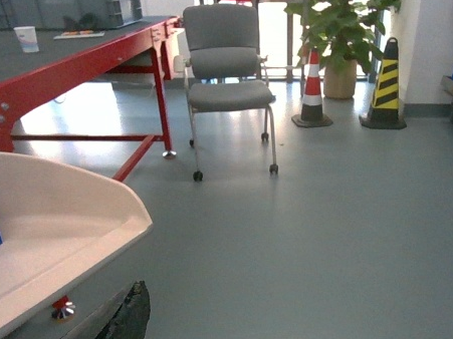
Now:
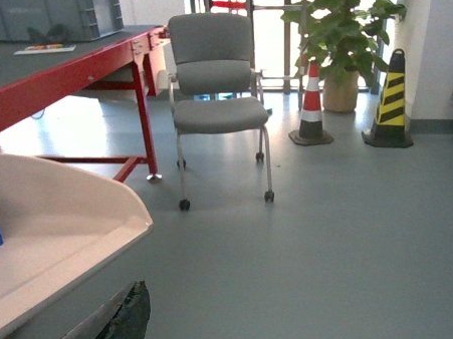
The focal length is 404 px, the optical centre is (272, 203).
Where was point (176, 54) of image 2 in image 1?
[189, 42]
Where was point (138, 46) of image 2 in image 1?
[156, 34]
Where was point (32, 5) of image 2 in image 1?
out of view
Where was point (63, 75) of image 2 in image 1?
[99, 55]
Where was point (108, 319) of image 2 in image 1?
on the gripper
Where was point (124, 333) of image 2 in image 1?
on the gripper
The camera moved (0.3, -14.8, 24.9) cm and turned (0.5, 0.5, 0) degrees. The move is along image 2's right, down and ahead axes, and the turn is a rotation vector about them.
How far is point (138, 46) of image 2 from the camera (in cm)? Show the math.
Same point in image 1: (156, 34)
Lens distortion: small
With the camera's turn undone = (156, 34) rotated by (-0.5, -0.5, 0) degrees = (153, 38)
Shift in x = 153 − 138 = 15 px
Pixels from centre = 153 − 272 = -119 px
Depth = (focal length × move right − pixels from centre × move ahead) / shift = (404 × 0.3 − (-119) × 24.9) / 15 = (121.2 − (-2963.1)) / 15 = 3084.3 / 15 = 205.6 cm
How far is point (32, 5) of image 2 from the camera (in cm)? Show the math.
Same point in image 1: out of view, so can't triangulate
Depth ≈ 179.0 cm
